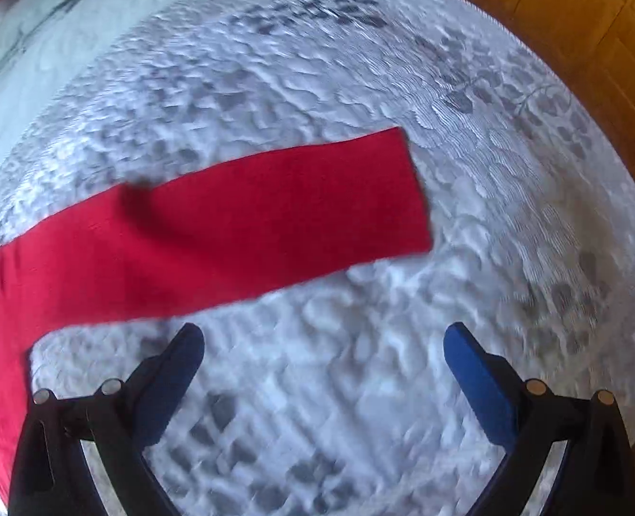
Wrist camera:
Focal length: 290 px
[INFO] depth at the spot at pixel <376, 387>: 15.3 centimetres
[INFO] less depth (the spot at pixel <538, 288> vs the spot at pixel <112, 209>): The spot at pixel <538, 288>
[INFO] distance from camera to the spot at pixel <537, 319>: 14.5 centimetres
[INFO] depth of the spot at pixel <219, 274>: 17.6 centimetres
